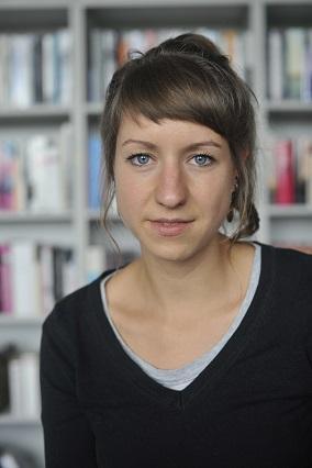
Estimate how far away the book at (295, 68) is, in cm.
204.0
